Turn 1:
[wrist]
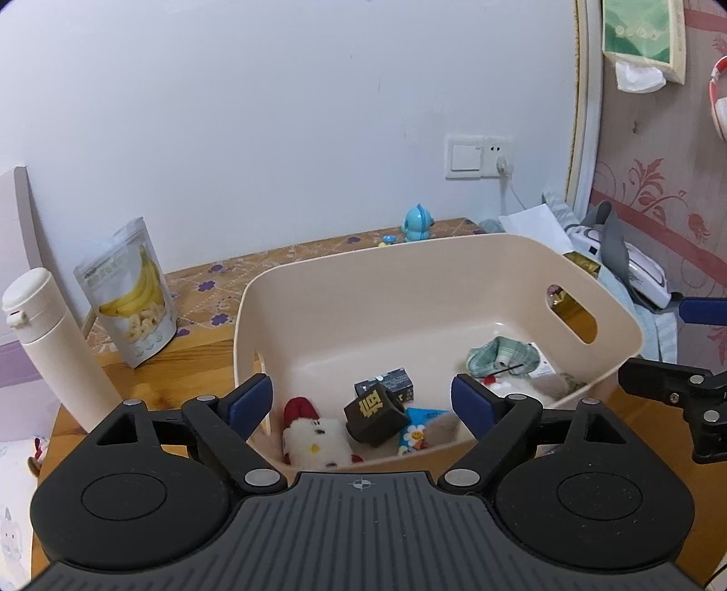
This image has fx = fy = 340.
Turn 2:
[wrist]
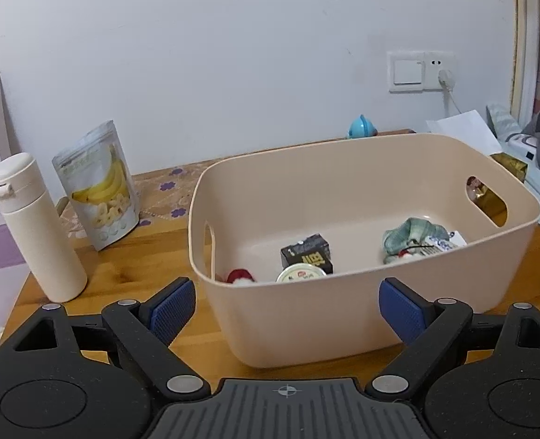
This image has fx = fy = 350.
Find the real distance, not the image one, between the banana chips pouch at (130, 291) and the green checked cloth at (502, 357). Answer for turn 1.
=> 40.4 cm
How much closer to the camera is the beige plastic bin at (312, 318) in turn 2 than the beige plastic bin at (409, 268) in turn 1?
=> 10.3 cm
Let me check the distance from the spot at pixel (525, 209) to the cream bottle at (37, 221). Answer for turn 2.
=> 48.7 cm
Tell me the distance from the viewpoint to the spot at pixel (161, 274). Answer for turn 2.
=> 40.7 cm
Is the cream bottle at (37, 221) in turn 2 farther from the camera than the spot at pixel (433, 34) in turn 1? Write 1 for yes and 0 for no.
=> 0
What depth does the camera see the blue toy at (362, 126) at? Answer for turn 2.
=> 59.3 cm
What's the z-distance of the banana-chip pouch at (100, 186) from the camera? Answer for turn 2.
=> 44.3 cm
